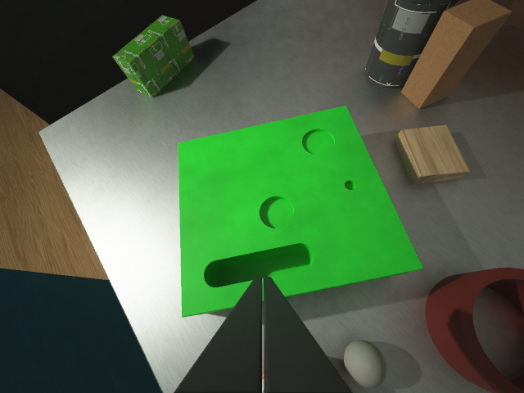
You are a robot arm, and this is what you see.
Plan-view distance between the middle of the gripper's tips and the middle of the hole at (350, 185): 12cm
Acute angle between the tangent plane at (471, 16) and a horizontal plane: 0 degrees
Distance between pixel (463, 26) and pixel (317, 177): 21cm
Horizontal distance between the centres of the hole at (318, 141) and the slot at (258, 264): 14cm
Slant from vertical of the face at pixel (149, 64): 0 degrees
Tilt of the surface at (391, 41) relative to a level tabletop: 90 degrees
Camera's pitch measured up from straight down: 26 degrees
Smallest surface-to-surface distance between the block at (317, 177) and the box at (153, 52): 18cm
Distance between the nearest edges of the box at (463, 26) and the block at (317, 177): 12cm
